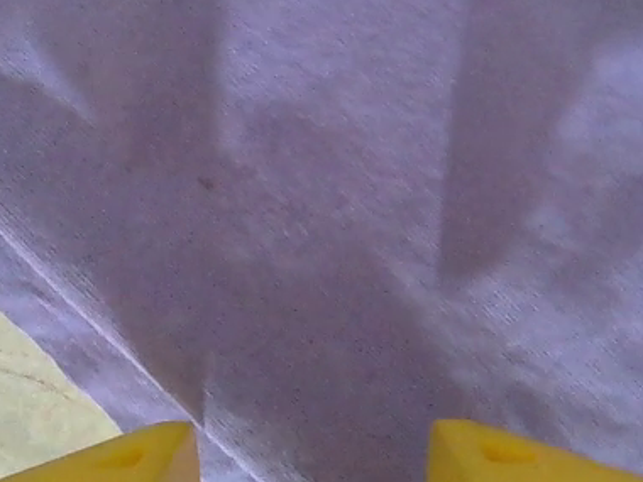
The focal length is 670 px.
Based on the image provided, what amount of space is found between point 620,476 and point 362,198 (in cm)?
4.8

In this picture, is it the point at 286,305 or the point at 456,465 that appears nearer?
the point at 456,465

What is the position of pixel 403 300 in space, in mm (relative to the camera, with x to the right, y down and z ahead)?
(12, 9, 102)

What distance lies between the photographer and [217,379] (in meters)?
0.10

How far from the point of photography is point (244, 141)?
9.7cm

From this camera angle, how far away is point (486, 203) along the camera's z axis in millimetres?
100

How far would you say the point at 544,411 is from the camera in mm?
107

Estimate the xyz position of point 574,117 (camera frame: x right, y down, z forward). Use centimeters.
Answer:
(3.6, -1.8, 9.6)

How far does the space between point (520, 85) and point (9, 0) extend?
0.07 metres

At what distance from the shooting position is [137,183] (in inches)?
3.80

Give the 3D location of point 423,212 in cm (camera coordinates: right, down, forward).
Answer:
(1.5, -0.4, 10.1)

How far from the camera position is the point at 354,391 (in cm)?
10.3

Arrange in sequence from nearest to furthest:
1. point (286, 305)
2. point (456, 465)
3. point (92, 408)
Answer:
point (456, 465) < point (286, 305) < point (92, 408)

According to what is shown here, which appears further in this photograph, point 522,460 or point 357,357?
point 357,357

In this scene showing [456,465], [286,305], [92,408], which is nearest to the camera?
[456,465]

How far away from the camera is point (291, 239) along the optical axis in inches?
3.94

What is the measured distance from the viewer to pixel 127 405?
12.0cm

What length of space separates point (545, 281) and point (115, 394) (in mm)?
76

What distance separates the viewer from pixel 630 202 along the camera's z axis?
0.326 feet

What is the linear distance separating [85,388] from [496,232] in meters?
0.08

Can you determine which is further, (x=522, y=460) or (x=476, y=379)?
(x=476, y=379)

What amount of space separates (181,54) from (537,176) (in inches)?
2.17

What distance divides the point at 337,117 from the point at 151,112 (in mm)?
27
